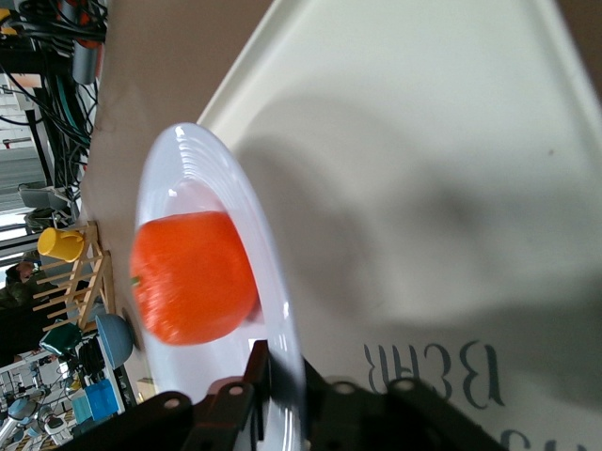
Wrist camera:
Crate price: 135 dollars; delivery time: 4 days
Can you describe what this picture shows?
A black gripper is at the edge of a white plate holding an orange fruit, beside a large pale tray-like surface with dark lettering, with a cluttered room in the background.
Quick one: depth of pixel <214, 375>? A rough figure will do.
I'd estimate 24 centimeters.
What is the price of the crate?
135 dollars
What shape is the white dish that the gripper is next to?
Round
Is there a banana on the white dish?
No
